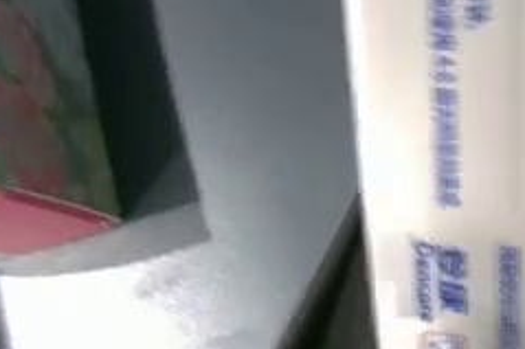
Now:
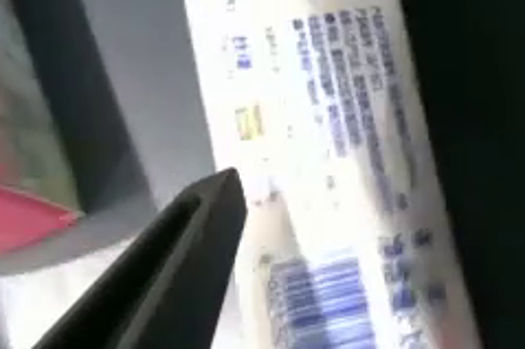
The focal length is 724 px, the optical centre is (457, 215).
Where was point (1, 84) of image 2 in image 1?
[53, 67]
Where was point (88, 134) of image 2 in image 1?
[137, 130]
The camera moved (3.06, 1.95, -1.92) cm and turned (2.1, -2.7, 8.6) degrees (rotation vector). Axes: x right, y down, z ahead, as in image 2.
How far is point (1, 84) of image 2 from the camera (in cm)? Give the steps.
Same point in image 1: (53, 67)
Lens distortion: small
With the camera's turn undone = (53, 67) rotated by (-2.1, 2.7, -8.6) degrees = (84, 155)
Shift in x = 84 - 1 = 83 px
Pixels from centre = 84 - 457 = -373 px
Depth = (focal length · move right - pixels from centre · move ahead) / shift = (724 · 3.06 - (-373) · (-1.92)) / 83 = (2215.44 - 716.16) / 83 = 1499.28 / 83 = 18.1 cm
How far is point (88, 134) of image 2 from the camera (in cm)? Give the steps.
Same point in image 1: (137, 130)
Lens distortion: small
With the camera's turn undone = (137, 130) rotated by (-2.1, 2.7, -8.6) degrees = (171, 203)
Shift in x = 171 - 88 = 83 px
Pixels from centre = 171 - 457 = -286 px
Depth = (focal length · move right - pixels from centre · move ahead) / shift = (724 · 3.06 - (-286) · (-1.92)) / 83 = (2215.44 - 549.12) / 83 = 1666.32 / 83 = 20.1 cm
